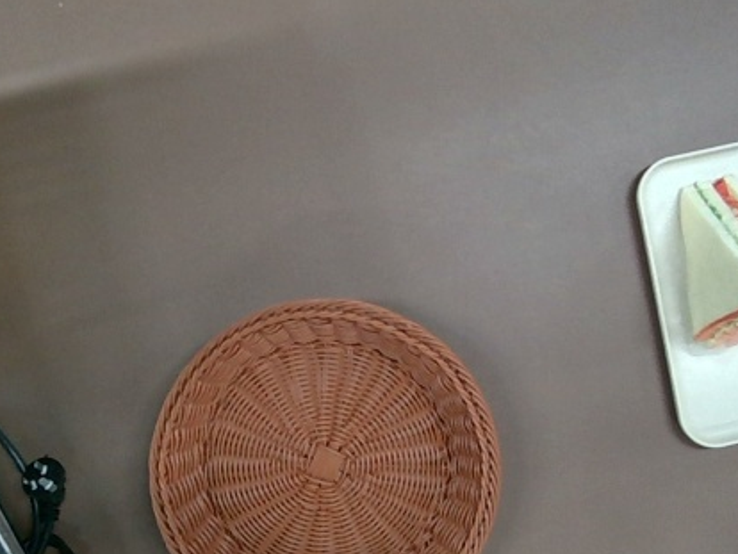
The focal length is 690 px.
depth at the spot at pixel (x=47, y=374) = 610 mm
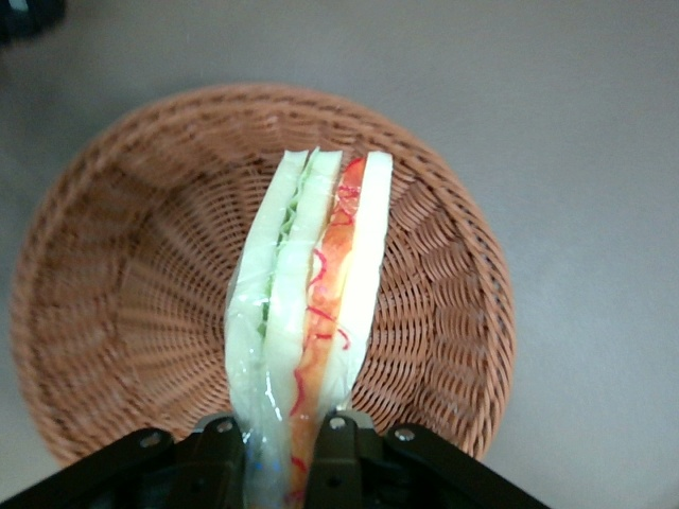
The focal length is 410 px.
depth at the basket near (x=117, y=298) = 276 mm
